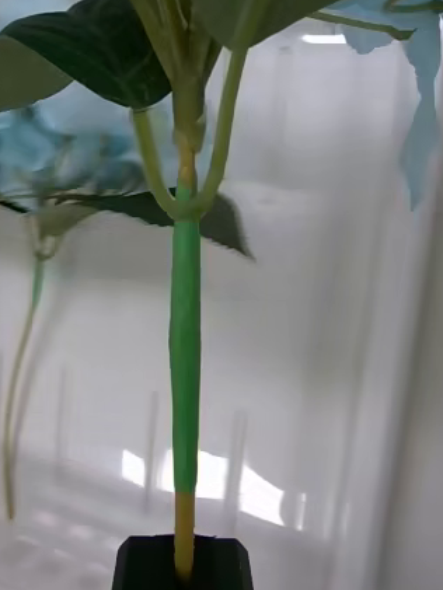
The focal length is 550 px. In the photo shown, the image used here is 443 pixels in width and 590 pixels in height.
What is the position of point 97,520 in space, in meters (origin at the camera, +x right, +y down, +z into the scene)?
(-0.074, 0.135, 0.327)

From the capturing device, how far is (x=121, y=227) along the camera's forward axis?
302 millimetres

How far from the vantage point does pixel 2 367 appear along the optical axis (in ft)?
1.12

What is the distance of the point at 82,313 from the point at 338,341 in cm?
14.5

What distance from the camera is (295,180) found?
27.0 cm

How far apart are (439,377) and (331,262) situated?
0.239 ft

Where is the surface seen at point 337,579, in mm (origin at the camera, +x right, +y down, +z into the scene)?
(59, 145, 287)

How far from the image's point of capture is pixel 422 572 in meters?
0.28

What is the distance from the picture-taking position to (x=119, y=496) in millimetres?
320

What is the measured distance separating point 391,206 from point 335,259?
0.116ft

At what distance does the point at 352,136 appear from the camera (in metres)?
0.26

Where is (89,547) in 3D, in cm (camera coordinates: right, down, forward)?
(-8.0, 15.2, 32.9)

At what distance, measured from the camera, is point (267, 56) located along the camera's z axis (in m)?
0.27

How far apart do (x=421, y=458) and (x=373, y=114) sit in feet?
0.54

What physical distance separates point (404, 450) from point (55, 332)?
20.1 cm

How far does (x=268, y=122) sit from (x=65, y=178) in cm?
10.3

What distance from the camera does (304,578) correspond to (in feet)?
0.95

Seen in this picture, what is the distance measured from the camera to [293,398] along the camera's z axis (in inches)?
11.10
